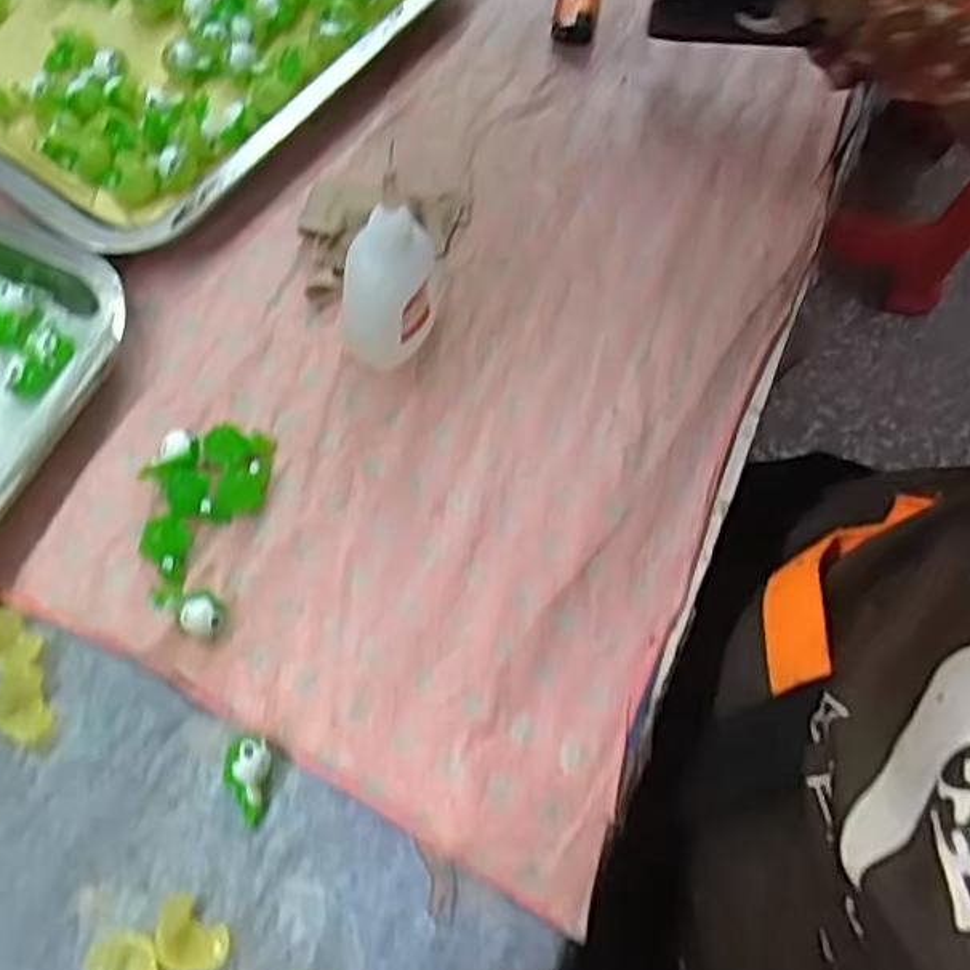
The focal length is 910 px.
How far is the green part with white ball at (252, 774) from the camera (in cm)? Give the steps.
Edges: (262, 737), (247, 823)
True span ≈ 2.8 cm
Span in pixels = √((262 − 247)² + (823 − 737)²) = 87 px
Depth = focal length × true span / span in pixels = 910 × 2.8 / 87 = 29.3 cm
